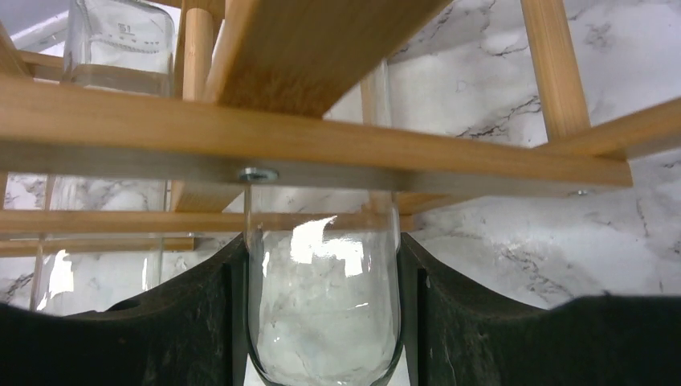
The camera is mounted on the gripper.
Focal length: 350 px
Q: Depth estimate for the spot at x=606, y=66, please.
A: 0.193 m
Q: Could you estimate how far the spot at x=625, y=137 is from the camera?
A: 0.094 m
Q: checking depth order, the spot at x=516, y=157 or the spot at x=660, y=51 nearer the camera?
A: The spot at x=516, y=157
